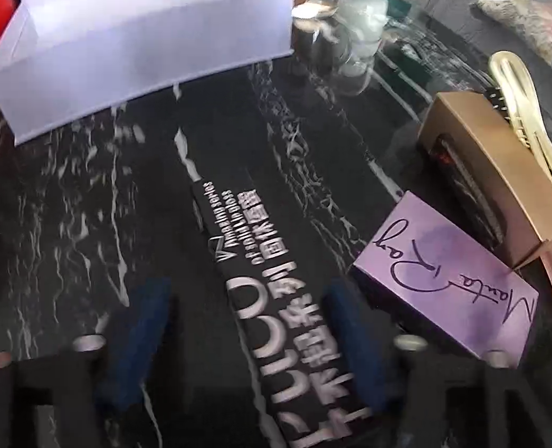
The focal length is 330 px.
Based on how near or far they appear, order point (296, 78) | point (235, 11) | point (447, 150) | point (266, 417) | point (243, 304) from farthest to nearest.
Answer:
point (296, 78) > point (235, 11) > point (447, 150) > point (243, 304) > point (266, 417)

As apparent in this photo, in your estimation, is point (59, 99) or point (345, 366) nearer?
point (345, 366)

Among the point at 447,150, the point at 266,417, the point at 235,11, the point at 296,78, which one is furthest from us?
the point at 296,78

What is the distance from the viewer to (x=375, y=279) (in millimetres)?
118

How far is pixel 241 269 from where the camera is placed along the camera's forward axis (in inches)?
5.26

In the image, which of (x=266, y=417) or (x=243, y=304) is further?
(x=243, y=304)

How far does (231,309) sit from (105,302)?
0.053 m

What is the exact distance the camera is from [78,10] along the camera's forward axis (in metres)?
0.265

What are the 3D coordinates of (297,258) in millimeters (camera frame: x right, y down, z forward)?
(9, 15, 138)

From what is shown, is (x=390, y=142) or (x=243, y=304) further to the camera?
(x=390, y=142)

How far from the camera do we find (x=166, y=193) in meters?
0.152

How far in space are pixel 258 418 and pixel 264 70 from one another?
216mm

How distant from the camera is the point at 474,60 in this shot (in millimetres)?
278

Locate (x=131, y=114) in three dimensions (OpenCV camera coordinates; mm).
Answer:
(-92, -69, 183)

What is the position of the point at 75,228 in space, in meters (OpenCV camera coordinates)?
(-0.097, 0.004, 0.136)

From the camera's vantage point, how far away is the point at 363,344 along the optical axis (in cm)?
8.5

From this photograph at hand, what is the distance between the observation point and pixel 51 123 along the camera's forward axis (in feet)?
0.561

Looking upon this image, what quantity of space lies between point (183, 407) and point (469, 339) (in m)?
0.110

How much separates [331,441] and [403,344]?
0.051 m

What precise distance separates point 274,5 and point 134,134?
5.30 inches

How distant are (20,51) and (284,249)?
0.929ft

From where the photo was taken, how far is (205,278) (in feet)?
0.427

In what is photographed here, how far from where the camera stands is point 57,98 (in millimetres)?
161
